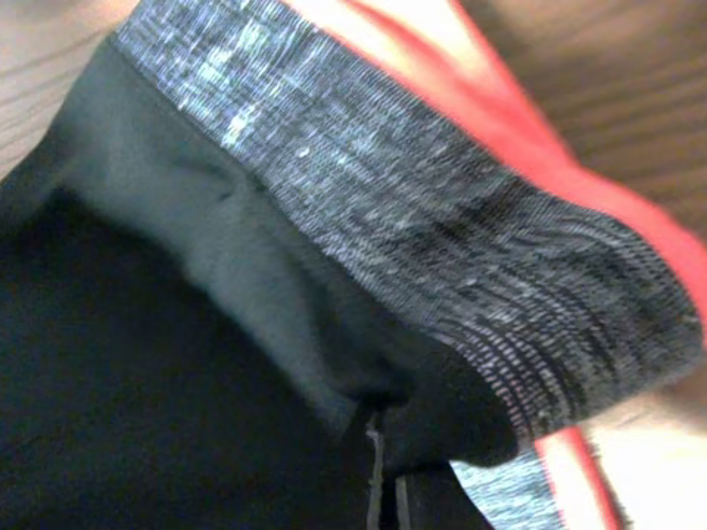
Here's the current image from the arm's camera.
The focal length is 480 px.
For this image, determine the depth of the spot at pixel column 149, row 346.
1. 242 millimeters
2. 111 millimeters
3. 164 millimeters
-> 3.
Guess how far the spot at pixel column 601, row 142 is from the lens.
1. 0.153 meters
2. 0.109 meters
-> 2.
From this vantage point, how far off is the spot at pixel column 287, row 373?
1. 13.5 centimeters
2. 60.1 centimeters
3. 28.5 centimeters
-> 1.
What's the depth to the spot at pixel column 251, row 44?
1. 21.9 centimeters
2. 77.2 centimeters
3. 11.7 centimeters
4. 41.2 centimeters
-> 3.
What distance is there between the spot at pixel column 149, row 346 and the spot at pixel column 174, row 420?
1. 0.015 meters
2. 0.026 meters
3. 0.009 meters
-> 2.
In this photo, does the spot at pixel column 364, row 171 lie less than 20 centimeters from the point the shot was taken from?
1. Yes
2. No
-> 1.
